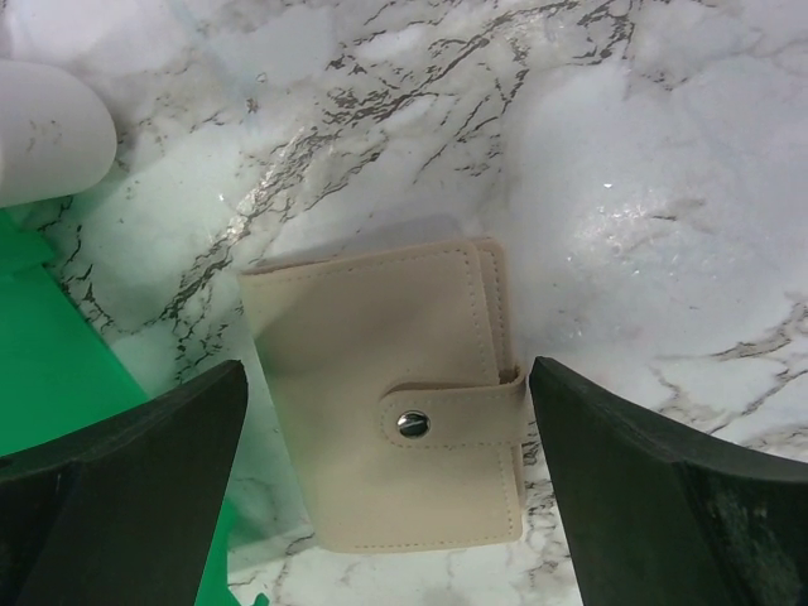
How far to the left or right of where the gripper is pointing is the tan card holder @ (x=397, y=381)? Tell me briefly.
Maybe 3 mm right.
